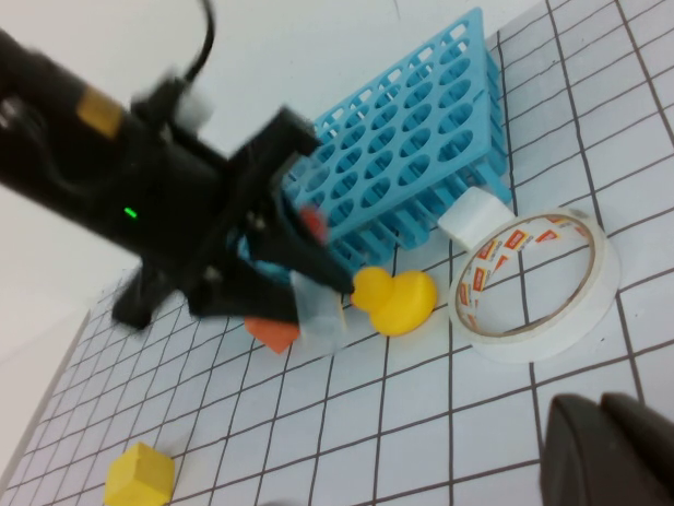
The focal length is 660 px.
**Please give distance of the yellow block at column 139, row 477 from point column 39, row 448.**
about 0.287m

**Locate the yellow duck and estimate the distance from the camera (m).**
column 397, row 298, 0.408m

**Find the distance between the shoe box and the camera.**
I don't see the shoe box anywhere in the frame.

